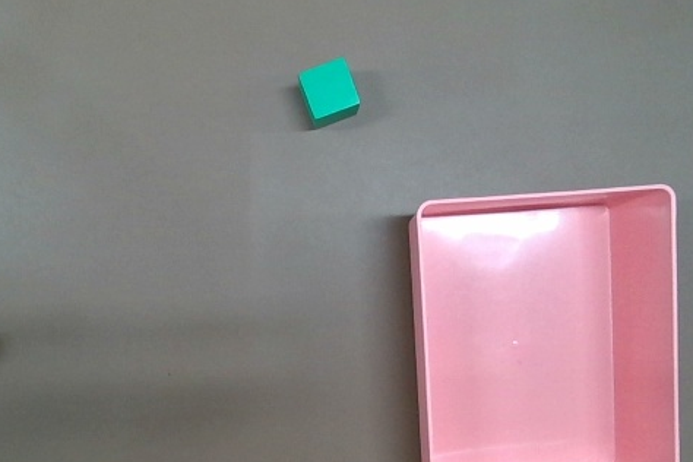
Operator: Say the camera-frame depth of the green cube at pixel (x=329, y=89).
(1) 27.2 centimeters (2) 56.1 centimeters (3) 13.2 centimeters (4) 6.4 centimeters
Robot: 2
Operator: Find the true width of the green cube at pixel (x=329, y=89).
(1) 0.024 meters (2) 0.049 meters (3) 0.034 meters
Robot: 2
